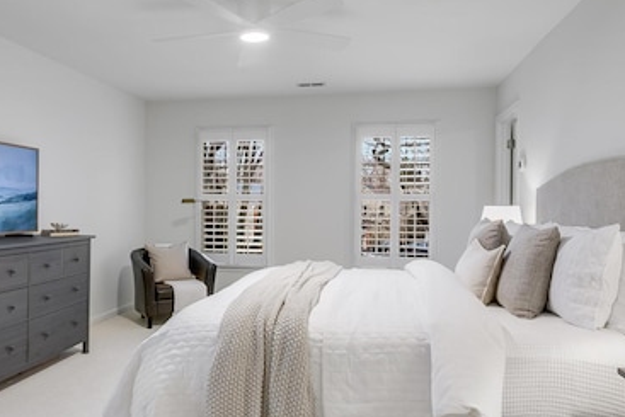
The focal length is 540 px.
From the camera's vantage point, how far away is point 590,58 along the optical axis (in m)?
3.41

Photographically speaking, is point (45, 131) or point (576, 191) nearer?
point (576, 191)

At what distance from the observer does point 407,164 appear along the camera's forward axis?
6.24 meters

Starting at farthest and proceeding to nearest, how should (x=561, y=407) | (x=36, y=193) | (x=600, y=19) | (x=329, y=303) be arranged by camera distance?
(x=36, y=193) → (x=600, y=19) → (x=329, y=303) → (x=561, y=407)

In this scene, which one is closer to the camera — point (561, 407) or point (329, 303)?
point (561, 407)

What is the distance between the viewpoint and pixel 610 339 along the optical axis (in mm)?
2184

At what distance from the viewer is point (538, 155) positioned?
439 centimetres

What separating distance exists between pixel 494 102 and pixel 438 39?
1.97 meters

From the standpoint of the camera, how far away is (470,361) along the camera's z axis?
1.98 metres

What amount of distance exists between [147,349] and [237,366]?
1.46ft

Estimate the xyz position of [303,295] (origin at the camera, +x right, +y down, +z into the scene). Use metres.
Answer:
(-0.05, 0.43, 2.65)

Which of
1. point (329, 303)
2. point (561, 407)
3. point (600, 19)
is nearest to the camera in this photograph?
point (561, 407)

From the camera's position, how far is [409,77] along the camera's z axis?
18.1 ft

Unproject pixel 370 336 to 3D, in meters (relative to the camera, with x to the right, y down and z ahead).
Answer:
(0.23, 0.51, 2.19)

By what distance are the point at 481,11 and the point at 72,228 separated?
11.7 feet

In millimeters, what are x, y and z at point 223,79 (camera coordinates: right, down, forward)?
(-911, -1311, 5474)

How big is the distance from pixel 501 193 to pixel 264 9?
3.47 meters

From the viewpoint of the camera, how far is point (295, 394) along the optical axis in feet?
6.85

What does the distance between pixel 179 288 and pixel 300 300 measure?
2977mm

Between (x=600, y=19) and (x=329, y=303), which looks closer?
(x=329, y=303)

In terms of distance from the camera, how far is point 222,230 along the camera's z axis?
6.52 m

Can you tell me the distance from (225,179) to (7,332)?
3508 millimetres

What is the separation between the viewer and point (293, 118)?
6.36 metres
